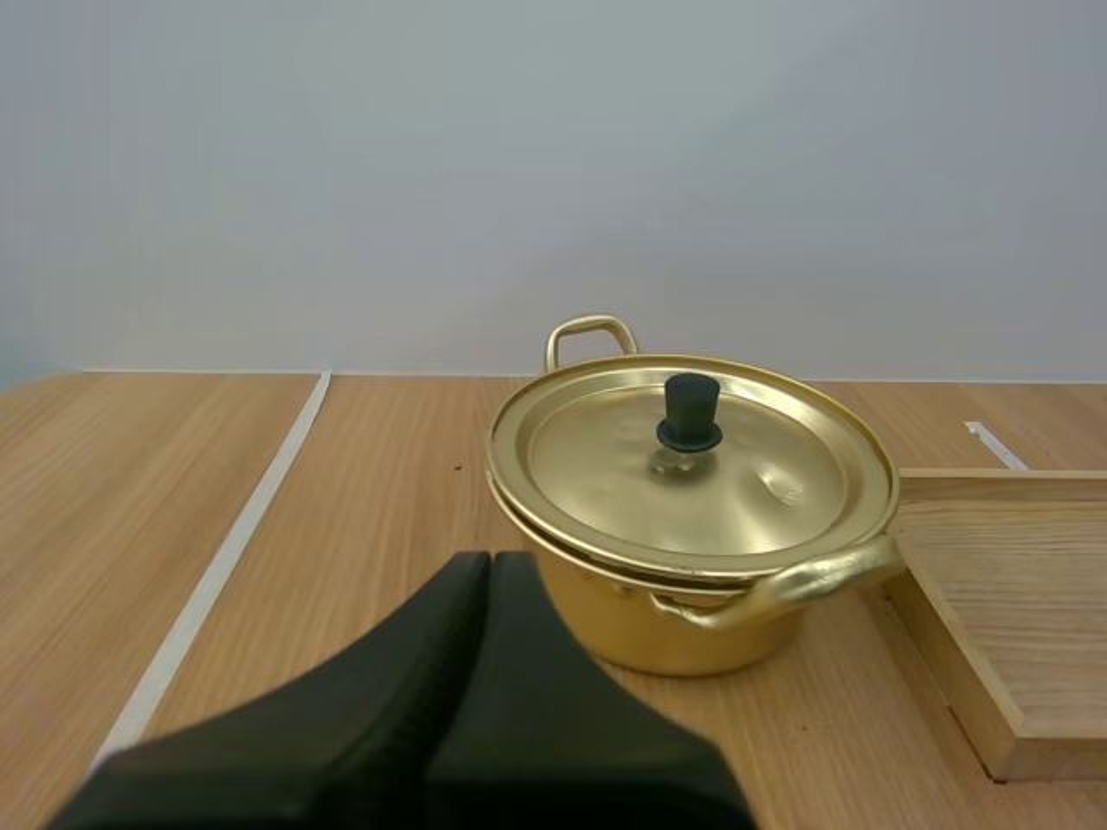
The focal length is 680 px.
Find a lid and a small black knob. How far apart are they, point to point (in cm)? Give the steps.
Lid: at (670, 466), depth ~ 27.3 cm
Small black knob: at (689, 431), depth ~ 27.9 cm
Offset across the image ~ 1.6 cm
Depth offset = 27.9 - 27.3 = 0.6 cm
Straight-line distance = sqrt(offset across the image**2 + depth offset**2) = sqrt(1.6**2 + 0.6**2) = 1.7 cm
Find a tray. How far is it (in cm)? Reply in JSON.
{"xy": [1000, 592], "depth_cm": 30.8}
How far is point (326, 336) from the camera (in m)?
0.48
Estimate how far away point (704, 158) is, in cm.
42.2
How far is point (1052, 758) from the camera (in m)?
0.23
